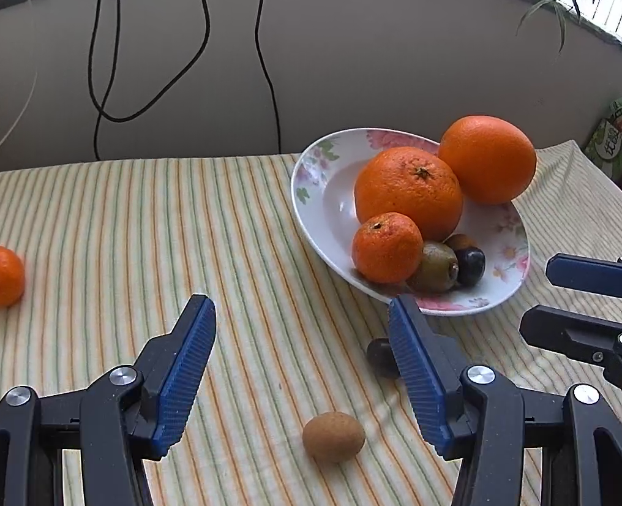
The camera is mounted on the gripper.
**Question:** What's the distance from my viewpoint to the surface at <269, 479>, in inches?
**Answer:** 6.0

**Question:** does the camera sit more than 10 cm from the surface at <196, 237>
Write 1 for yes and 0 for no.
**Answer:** 1

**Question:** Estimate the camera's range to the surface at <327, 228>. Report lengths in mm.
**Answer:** 238

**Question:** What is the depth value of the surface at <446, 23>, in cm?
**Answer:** 40.4

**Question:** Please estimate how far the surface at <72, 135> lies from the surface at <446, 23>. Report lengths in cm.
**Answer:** 49.8

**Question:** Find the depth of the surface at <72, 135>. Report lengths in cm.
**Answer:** 36.8

